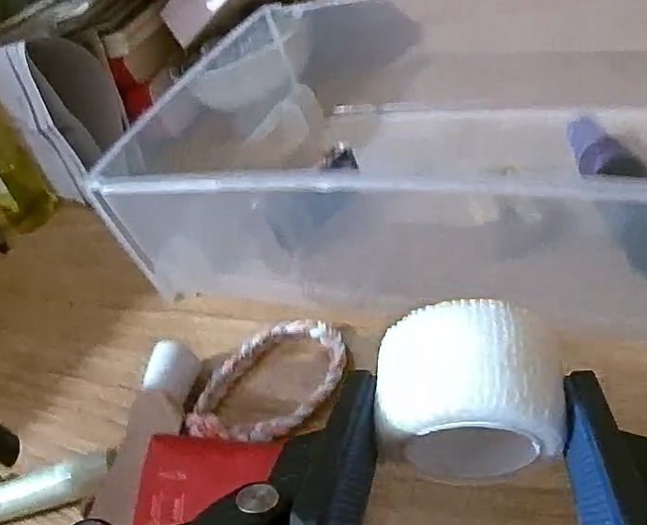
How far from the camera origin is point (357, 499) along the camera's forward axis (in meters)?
0.092

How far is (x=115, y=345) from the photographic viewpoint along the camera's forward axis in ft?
0.930

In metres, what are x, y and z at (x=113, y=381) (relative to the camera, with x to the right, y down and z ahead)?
(-0.104, 0.056, 0.266)

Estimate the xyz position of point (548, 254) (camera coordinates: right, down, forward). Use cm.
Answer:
(6.4, -0.2, 15.7)

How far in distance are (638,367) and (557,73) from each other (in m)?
0.170

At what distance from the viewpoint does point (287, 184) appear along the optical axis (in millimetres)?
181

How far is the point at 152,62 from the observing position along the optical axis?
382mm

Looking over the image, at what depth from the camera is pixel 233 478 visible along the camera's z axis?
16.8 cm

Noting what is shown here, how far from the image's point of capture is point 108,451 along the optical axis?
8.85 inches

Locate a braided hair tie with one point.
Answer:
(275, 380)

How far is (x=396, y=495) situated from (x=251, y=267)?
0.108m

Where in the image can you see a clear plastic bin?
[429, 225]

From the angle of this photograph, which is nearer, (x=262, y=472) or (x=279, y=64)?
(x=262, y=472)

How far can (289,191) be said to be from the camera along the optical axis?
18.3 centimetres

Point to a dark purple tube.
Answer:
(611, 157)

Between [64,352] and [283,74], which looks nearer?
[64,352]

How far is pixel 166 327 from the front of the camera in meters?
0.277

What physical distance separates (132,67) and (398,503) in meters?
0.329

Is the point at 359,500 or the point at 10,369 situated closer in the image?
the point at 359,500

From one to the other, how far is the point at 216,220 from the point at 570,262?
0.421ft
